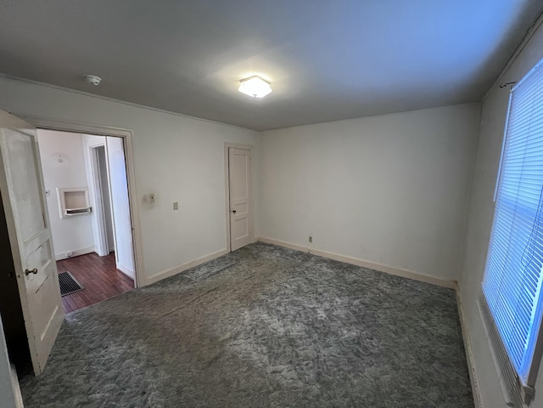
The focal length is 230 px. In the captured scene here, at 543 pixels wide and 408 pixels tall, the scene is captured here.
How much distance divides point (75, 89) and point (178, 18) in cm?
194

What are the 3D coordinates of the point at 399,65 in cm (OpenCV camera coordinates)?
(104, -113, 184)

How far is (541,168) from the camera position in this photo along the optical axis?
108cm

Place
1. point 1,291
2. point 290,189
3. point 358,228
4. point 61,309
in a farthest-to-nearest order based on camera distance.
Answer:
point 290,189 → point 358,228 → point 61,309 → point 1,291

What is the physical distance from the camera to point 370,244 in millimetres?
3789

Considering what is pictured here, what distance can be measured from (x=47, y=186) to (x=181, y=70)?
3908 millimetres

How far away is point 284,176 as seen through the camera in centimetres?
471

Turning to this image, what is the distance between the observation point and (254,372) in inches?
73.2

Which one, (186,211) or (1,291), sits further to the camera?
(186,211)

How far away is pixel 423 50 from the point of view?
162 centimetres

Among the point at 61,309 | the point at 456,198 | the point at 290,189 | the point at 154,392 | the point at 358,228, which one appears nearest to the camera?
the point at 154,392

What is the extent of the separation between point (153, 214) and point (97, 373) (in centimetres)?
189

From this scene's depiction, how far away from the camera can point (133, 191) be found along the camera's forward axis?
3.01 metres

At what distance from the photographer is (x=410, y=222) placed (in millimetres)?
3420

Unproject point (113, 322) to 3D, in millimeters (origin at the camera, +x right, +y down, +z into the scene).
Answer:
(-1715, 1283, 2449)

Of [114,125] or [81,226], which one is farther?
[81,226]

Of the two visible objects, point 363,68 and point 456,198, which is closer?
point 363,68

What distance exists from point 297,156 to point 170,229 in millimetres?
2654

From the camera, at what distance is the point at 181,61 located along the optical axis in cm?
176

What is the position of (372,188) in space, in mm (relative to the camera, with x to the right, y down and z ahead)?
(1642, -256, 3691)

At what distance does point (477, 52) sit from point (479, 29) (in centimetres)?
36

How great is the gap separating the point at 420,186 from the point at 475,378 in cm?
233

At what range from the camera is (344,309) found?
270 centimetres
